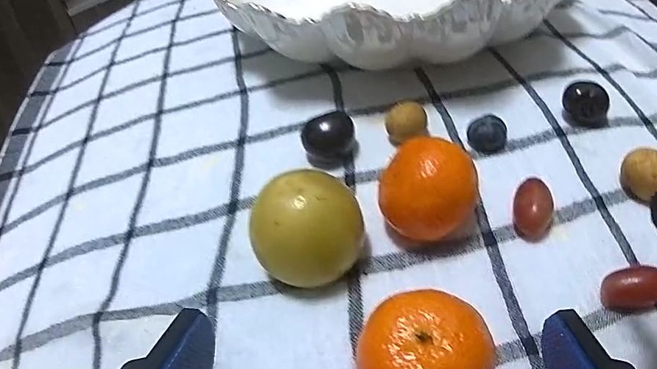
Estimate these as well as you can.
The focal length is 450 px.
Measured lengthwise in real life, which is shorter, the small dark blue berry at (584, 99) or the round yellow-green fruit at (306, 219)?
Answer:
small dark blue berry
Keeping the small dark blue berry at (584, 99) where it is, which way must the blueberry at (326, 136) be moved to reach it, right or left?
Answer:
right
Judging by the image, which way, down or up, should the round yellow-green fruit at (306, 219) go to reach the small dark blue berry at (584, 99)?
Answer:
up
